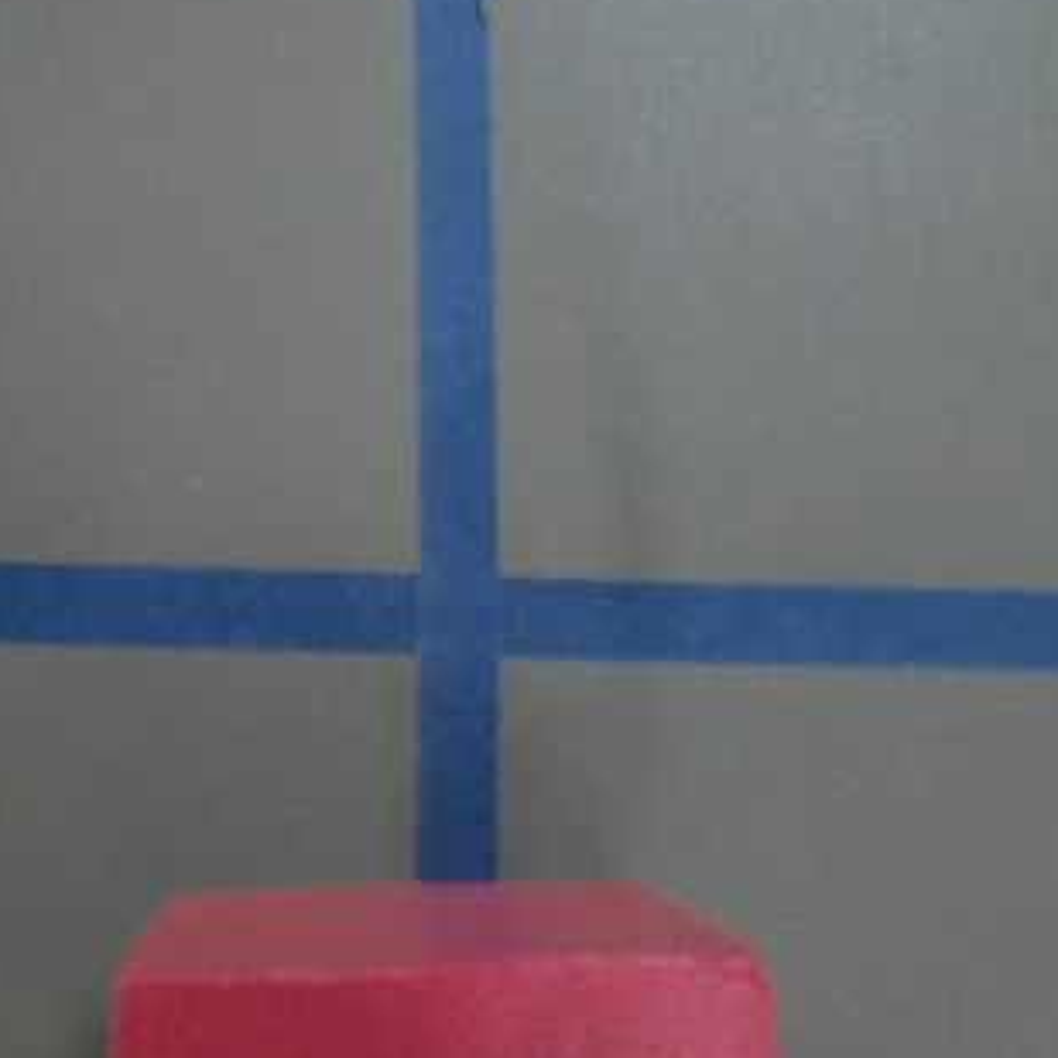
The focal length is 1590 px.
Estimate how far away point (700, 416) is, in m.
0.204
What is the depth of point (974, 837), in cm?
19.3
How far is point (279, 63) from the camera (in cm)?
21.3
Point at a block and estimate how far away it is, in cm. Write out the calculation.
Pixel: (374, 1046)
Opposite edges: (114, 1046), (775, 1046)
Size in pixels = 775 - 114 = 661 px
Actual size ≈ 5.3 cm
Distance from the camera = focal length * actual size / size in pixels = 1590 * 5.3 / 661 = 12.7 cm
